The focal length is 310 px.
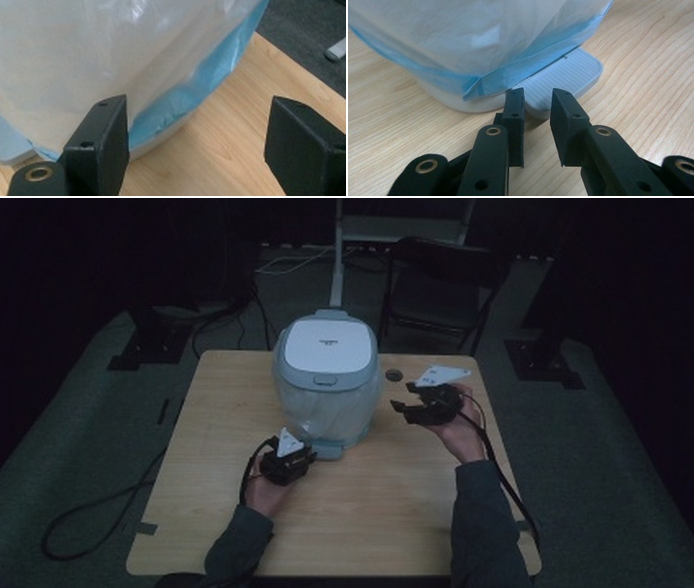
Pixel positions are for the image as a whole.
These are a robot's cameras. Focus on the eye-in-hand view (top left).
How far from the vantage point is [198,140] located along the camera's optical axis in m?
0.313

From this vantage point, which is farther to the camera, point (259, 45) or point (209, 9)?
point (259, 45)

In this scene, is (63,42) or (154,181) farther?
(154,181)

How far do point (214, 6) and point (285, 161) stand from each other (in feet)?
0.250

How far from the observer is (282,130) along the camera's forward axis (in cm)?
9.2

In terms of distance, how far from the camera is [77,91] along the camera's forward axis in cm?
13.7

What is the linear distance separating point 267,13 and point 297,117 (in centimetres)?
163.1

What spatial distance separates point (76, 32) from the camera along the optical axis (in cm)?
11.2

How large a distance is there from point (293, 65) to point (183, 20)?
33.1cm

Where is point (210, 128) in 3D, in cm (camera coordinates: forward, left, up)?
(32.6, -4.0, -3.2)

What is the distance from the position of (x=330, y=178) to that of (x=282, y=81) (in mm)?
338

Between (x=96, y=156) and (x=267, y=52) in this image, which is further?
(x=267, y=52)

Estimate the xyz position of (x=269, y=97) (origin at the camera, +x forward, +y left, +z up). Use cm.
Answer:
(37.0, -11.6, 0.1)

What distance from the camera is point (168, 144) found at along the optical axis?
0.304 meters

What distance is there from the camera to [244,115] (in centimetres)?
34.5

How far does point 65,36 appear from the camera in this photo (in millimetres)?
114

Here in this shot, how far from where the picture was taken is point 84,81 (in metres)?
0.133
